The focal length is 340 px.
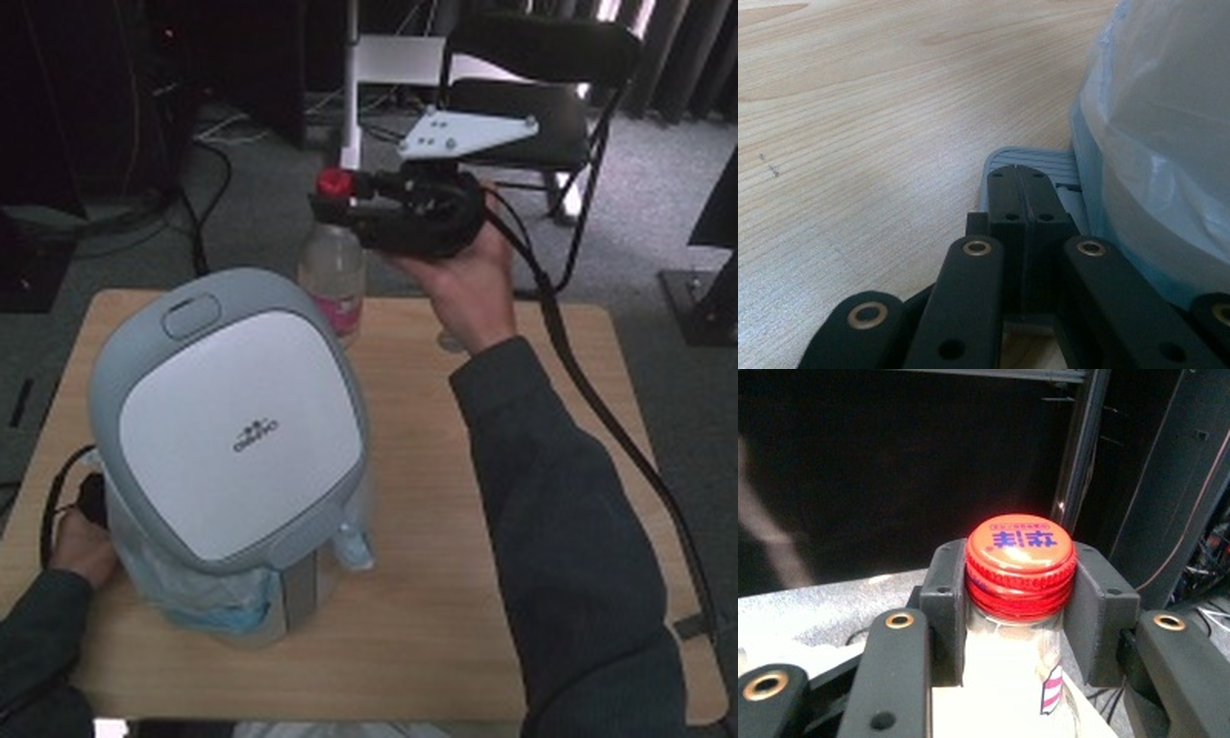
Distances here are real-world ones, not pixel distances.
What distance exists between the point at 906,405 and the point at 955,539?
0.598 m

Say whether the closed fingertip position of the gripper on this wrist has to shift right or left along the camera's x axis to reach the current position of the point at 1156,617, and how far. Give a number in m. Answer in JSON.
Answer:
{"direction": "right", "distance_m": 0.030}

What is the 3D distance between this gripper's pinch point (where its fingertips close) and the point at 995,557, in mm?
29

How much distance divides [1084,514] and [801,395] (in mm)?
1153

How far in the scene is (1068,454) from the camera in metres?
1.352

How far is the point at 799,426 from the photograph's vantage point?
985 mm

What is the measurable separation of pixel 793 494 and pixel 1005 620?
1200mm

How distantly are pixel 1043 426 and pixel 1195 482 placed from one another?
1.963ft

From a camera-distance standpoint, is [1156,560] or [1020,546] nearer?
[1020,546]

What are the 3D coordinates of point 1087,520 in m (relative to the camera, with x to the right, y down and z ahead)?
(0.464, -0.148, 1.500)

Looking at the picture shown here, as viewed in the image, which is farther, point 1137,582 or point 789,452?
point 1137,582

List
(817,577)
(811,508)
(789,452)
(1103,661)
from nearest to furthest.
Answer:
1. (1103,661)
2. (789,452)
3. (811,508)
4. (817,577)

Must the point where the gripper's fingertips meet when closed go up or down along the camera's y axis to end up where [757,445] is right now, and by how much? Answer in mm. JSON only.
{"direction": "up", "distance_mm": 324}

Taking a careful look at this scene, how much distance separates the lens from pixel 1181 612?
1631mm

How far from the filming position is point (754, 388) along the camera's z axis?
888 mm

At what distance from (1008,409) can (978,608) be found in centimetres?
126.1

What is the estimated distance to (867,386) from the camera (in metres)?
0.995

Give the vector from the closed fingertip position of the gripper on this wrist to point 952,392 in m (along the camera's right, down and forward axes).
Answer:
(-0.112, -0.542, 0.995)

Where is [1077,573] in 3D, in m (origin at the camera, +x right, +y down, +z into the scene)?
(0.025, 0.005, 0.090)

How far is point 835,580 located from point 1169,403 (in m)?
1.370

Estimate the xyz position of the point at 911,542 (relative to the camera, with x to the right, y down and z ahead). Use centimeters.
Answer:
(-30.4, -4.8, 139.3)

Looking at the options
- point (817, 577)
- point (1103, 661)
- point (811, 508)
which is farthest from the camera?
point (817, 577)

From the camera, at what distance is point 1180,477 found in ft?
4.133

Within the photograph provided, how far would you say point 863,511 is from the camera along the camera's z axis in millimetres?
1224

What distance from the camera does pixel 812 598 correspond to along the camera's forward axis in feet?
4.276

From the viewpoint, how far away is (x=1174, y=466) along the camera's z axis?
4.131 feet
